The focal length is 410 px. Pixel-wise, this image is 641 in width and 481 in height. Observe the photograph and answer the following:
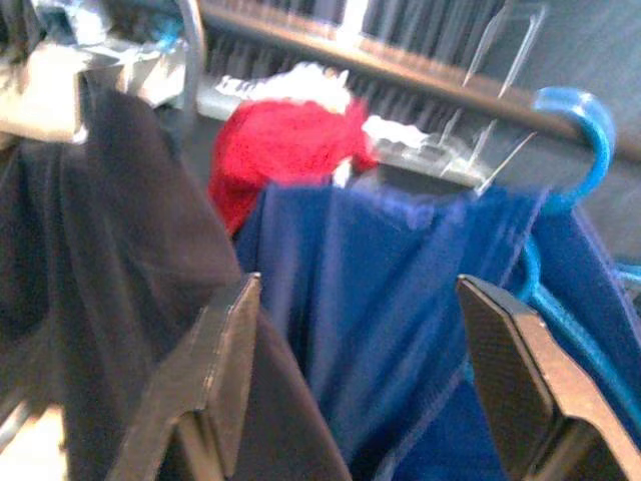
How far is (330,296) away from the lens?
28.8cm

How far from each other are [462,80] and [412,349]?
165mm

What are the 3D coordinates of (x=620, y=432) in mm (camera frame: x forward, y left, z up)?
(64, -48, -31)

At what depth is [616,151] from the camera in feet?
0.658

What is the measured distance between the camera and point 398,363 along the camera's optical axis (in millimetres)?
267

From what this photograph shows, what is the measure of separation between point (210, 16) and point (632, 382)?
27.5 cm

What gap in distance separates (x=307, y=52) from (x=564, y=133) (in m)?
0.131

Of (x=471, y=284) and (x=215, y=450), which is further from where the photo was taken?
(x=471, y=284)

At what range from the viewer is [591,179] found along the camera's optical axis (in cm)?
19.8

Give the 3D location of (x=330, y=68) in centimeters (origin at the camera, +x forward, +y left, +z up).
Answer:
(18.6, -0.4, 7.8)

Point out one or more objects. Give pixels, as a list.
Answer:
- blue hanger (586, 130)

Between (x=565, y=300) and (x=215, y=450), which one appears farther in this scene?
(x=565, y=300)

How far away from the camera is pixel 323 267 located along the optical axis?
29.1 centimetres

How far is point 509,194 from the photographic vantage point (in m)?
0.227

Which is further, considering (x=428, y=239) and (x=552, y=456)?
(x=428, y=239)

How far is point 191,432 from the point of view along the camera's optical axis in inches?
2.60

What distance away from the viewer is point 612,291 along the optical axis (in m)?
0.212

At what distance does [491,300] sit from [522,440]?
0.096 feet
